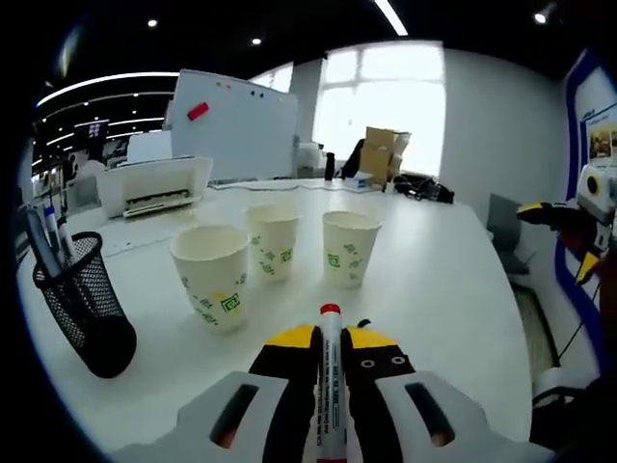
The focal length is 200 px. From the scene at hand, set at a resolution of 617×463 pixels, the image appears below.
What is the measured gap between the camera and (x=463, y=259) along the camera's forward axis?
0.355 m

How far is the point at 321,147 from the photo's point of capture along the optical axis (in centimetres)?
240.6

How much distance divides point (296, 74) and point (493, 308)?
3.731 m

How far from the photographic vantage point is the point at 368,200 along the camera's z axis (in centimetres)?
87.4

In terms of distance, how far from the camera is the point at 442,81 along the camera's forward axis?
4.865 ft

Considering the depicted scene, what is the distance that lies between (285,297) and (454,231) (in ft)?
1.906

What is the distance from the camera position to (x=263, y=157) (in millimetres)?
1192

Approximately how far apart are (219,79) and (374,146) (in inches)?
45.30

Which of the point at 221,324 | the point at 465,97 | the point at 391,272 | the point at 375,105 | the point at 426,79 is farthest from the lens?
the point at 375,105

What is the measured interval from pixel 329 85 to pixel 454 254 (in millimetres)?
2997

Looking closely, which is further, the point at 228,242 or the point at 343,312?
the point at 343,312

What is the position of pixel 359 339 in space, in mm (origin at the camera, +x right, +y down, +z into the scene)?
(16, 51, 88)

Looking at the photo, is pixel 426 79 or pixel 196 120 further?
pixel 426 79

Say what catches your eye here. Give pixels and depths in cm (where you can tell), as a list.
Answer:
- white table [443,280]: 28.0 cm
- printer [154,185]: 46.8 cm
- red-capped marker [330,386]: 7.2 cm
- mesh pen holder [82,304]
- bright window [384,96]

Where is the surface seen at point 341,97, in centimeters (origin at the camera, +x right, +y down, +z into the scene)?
(22.1, -184.8, 234.6)

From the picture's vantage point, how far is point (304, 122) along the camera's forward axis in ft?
9.195

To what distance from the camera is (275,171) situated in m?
1.305

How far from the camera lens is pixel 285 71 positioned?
9.233 feet
